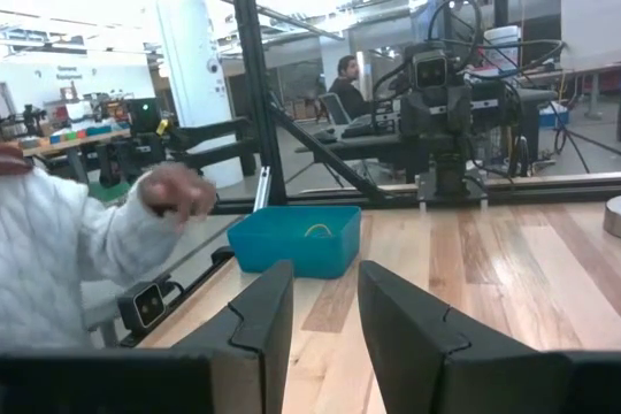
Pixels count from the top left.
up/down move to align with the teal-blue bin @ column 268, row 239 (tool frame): 17.6cm down
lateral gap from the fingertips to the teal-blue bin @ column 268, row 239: 4.6cm to the left
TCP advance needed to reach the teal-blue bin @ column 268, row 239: 39.5cm
